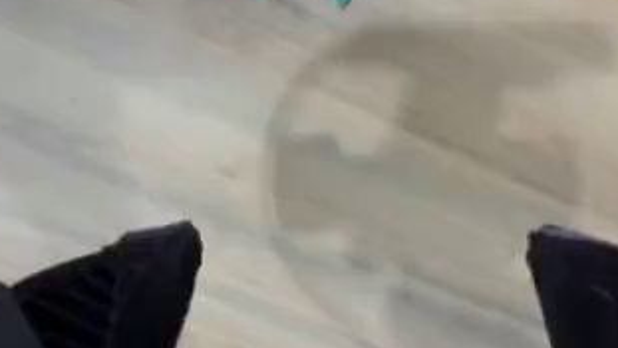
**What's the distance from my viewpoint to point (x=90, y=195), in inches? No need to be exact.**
20 inches

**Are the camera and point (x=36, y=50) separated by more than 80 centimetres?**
No

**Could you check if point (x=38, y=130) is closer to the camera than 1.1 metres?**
Yes

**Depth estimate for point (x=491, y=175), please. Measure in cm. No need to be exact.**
49 centimetres

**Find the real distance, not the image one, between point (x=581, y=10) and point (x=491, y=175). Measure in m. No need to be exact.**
0.12 metres

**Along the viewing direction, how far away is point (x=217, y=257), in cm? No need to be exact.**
51 centimetres

